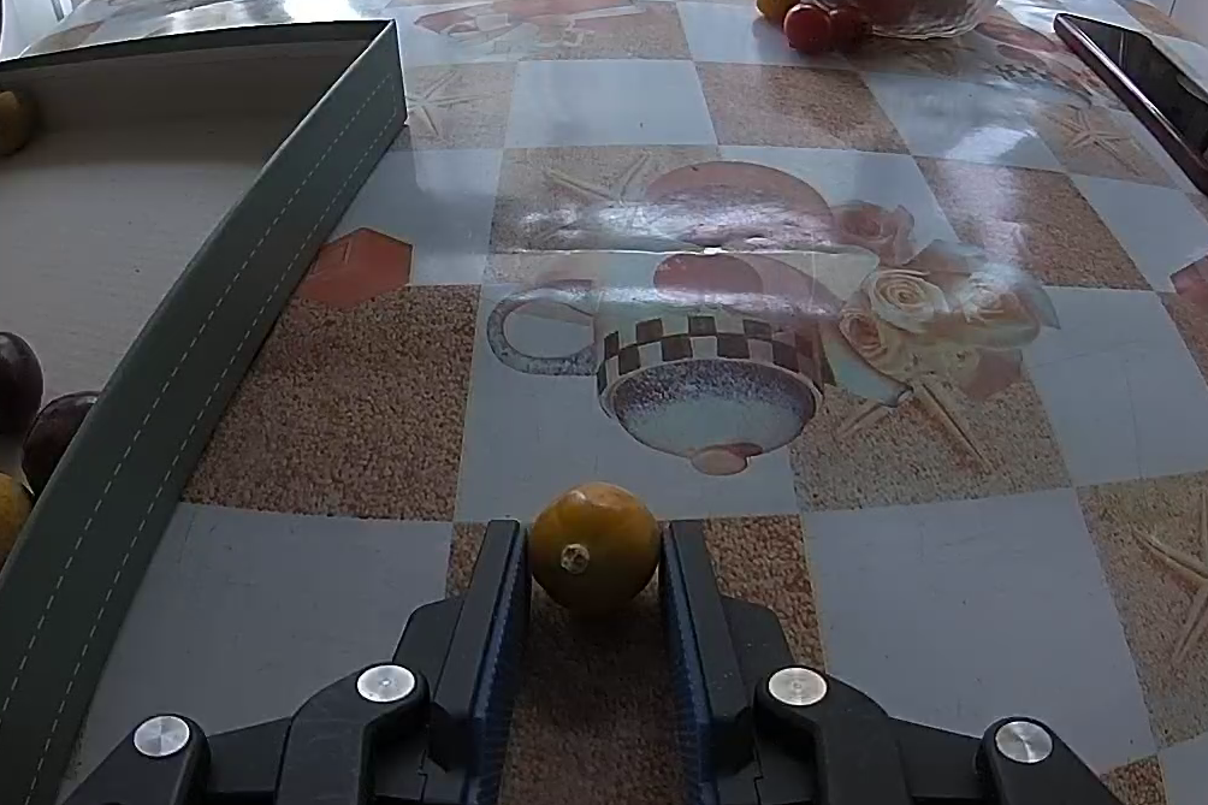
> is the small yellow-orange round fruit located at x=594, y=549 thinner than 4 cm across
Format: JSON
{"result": true}
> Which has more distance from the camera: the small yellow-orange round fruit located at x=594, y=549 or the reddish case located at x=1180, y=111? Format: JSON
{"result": "reddish case"}
